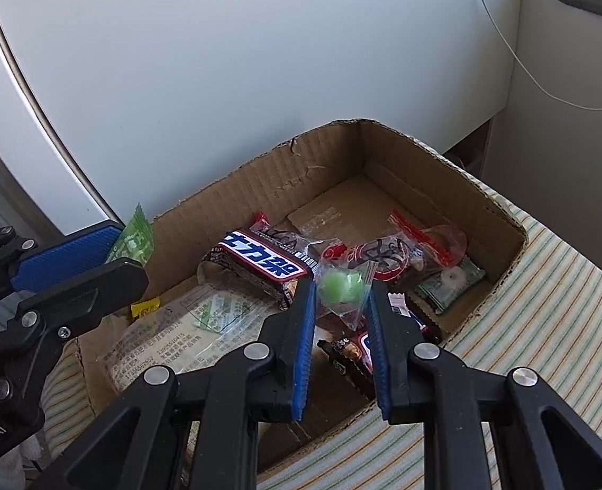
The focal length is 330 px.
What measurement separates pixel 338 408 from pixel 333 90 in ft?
0.846

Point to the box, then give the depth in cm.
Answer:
(293,168), 24.7 cm

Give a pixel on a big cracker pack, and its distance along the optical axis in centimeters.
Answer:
(170,343), 14.9 centimeters

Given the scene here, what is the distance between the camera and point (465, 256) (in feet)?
0.674

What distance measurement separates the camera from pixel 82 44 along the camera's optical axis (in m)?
0.138

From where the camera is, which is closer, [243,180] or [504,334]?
[504,334]

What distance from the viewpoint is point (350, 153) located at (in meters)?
0.260

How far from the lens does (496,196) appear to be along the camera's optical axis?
234 mm

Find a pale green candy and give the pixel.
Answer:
(341, 285)

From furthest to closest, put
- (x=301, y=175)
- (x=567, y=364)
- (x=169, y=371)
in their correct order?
(x=301, y=175), (x=567, y=364), (x=169, y=371)

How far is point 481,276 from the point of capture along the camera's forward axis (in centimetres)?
19.6

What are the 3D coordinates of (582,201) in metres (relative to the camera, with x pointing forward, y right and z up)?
(0.428, 0.512, 0.064)

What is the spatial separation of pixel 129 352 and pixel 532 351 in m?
0.235

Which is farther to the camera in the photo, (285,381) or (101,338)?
(101,338)

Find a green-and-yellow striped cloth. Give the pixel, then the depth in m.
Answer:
(573, 348), 0.154 m

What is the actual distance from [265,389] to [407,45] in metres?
0.340

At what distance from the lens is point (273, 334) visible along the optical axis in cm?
9.5

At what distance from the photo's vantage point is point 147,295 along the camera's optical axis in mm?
240

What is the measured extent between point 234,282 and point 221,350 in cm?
4.9

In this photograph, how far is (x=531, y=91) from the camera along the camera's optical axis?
1.366ft

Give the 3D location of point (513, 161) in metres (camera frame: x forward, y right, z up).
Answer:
(0.545, 0.432, 0.161)
